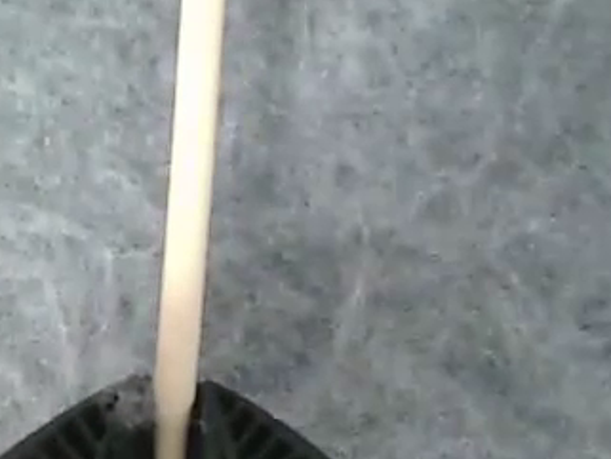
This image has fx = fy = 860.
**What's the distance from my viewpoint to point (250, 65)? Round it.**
14 cm

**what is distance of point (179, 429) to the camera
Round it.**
12 cm

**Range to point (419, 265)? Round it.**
13 cm

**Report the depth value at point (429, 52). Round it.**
14 cm

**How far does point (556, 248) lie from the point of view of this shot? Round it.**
13 cm

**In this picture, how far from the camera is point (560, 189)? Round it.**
13 cm

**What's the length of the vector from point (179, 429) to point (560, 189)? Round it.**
7 cm

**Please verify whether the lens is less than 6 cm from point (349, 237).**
no

